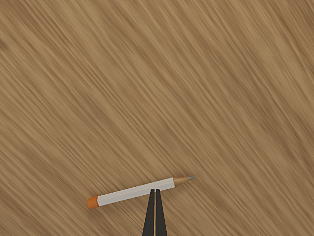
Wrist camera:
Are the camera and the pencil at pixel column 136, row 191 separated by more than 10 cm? yes
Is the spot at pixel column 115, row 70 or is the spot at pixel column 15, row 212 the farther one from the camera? spot at pixel column 15, row 212
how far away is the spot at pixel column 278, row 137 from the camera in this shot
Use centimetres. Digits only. 19.5
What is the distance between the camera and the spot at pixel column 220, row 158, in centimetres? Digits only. 20.0
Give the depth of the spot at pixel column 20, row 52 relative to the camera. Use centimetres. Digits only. 17.9
